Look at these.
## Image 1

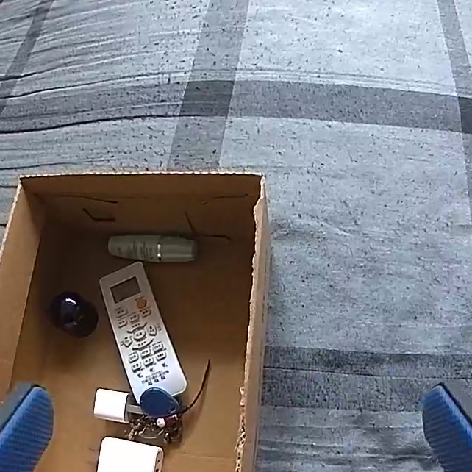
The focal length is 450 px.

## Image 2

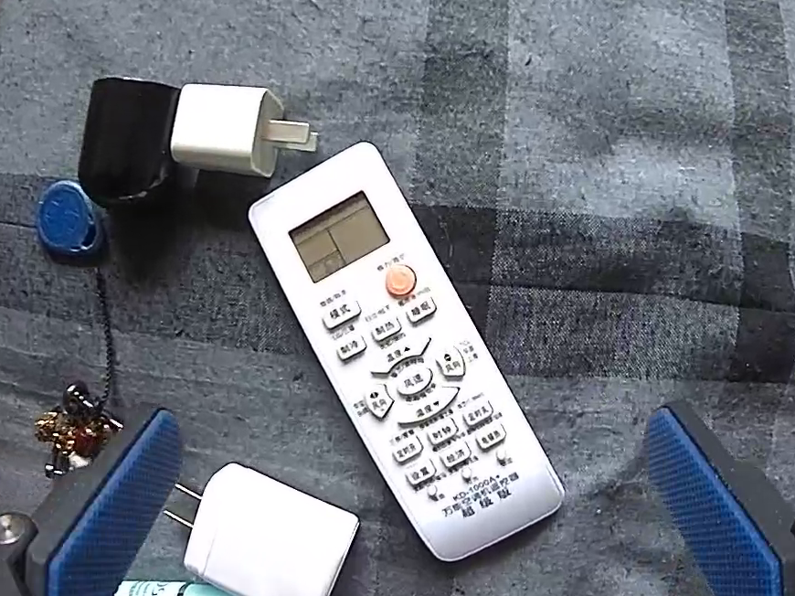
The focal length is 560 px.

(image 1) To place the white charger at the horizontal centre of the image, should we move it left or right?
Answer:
right
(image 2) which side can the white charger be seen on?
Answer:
left
